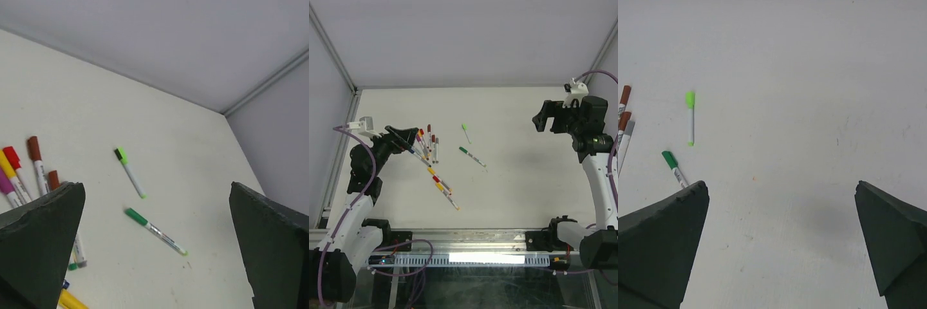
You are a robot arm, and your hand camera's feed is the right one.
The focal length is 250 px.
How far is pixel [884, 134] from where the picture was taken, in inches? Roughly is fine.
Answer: 15
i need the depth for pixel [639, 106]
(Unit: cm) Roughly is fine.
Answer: 52
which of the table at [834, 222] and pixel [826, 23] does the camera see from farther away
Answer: pixel [826, 23]
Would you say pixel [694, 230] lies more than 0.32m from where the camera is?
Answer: no
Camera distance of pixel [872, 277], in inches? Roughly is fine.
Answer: 13
